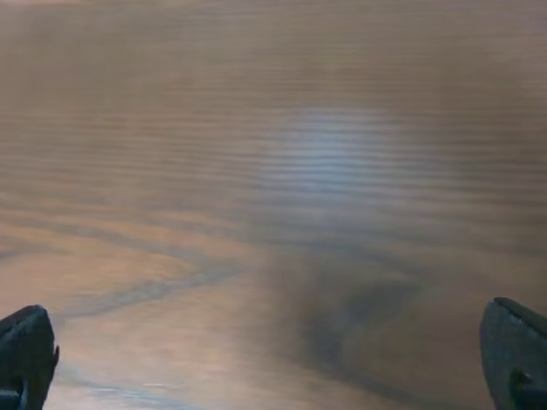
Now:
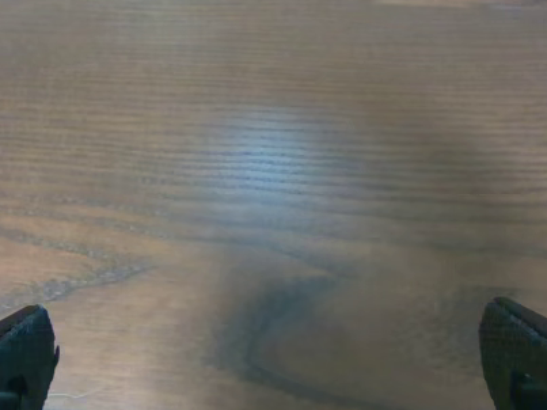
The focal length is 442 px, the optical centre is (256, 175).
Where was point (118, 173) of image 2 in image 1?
[203, 178]
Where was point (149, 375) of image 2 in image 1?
[241, 370]
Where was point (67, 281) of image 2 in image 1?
[162, 282]
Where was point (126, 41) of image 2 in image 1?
[203, 47]
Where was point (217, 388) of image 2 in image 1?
[305, 386]
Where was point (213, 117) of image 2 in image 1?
[290, 121]
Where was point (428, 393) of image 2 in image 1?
hidden
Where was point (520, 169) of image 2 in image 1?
out of view
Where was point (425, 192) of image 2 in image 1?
[511, 194]
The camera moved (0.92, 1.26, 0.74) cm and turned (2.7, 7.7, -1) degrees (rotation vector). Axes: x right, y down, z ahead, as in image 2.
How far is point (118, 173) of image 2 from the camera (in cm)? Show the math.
Match in image 1: (203, 178)
Lens distortion: small
Without the rotation = (203, 178) rotated by (-2.7, -7.7, 1) degrees = (141, 198)
Parallax in y = 198 - 173 = 25 px
Pixels from centre = 198 - 175 = 23 px
Depth = (focal length * move down - pixels from centre * move ahead) / parallax = (442 * 1.26 - 23 * 0.74) / 25 = (556.92 - 17.02) / 25 = 539.9 / 25 = 21.6 cm
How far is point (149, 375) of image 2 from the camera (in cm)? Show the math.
Match in image 1: (241, 370)
Lens distortion: small
Without the rotation = (241, 370) rotated by (-2.7, -7.7, 1) degrees = (176, 398)
Parallax in x = 176 - 149 = 27 px
Pixels from centre = 176 - 256 = -80 px
Depth = (focal length * move right - pixels from centre * move ahead) / parallax = (442 * 0.92 - (-80) * 0.74) / 27 = (406.64 - (-59.2)) / 27 = 465.84 / 27 = 17.3 cm
